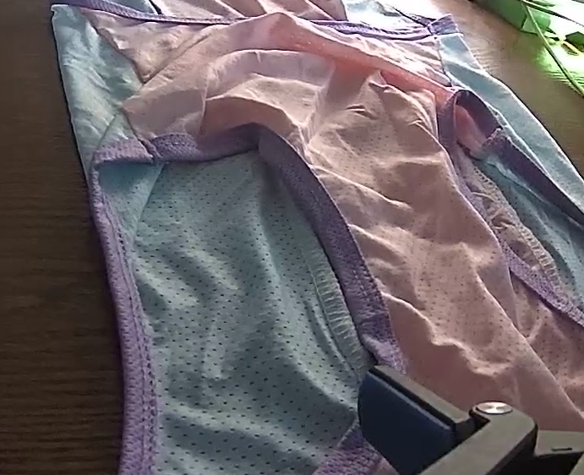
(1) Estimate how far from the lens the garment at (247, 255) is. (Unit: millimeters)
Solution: 207 mm
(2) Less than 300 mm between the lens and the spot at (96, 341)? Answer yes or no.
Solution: yes
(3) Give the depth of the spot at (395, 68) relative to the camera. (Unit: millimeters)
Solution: 327 mm
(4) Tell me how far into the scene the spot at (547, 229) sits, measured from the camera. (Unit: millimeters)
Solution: 270 mm
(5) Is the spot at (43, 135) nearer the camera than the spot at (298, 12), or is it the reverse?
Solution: the spot at (43, 135)
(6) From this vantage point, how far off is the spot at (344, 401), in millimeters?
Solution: 173 mm
